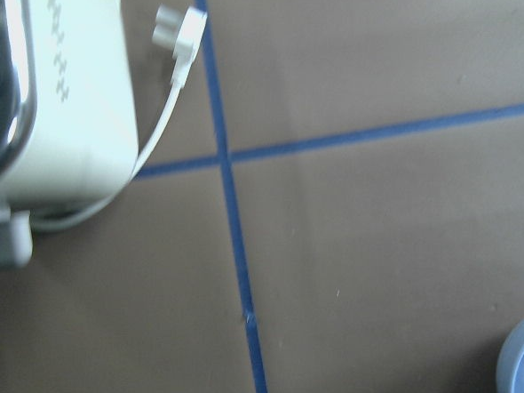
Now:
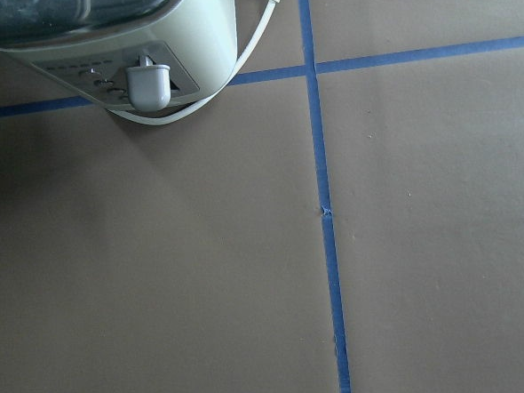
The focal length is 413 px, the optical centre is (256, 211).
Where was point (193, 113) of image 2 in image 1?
[93, 212]
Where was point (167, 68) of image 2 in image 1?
[25, 215]
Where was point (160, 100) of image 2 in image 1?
[17, 259]
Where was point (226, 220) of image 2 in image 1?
[138, 333]
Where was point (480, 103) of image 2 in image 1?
[407, 191]
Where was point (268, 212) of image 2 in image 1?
[185, 321]
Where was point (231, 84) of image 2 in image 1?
[136, 178]
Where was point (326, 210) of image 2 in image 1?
[249, 316]
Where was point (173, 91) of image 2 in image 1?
[55, 208]
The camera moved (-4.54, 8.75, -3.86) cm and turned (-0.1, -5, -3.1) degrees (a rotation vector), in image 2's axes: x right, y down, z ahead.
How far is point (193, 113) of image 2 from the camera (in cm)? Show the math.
In image 1: (93, 212)
Lens distortion: small
With the camera's turn undone = (93, 212) rotated by (0.1, 5, 3.1) degrees = (134, 204)
Disparity in y = 204 - 113 = 91 px
Pixels from centre = 204 - 211 = -7 px
Depth = (focal length · move down - pixels from centre · move ahead) / disparity = (413 · 8.75 - (-7) · (-3.86)) / 91 = (3613.75 - 27.02) / 91 = 3586.73 / 91 = 39.4 cm
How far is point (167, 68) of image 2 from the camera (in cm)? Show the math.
In image 1: (25, 215)
Lens distortion: small
With the camera's turn undone = (25, 215) rotated by (0.1, 5, 3.1) degrees = (70, 203)
Disparity in y = 203 - 68 = 135 px
Pixels from centre = 203 - 211 = -8 px
Depth = (focal length · move down - pixels from centre · move ahead) / disparity = (413 · 8.75 - (-8) · (-3.86)) / 135 = (3613.75 - 30.88) / 135 = 3582.87 / 135 = 26.5 cm
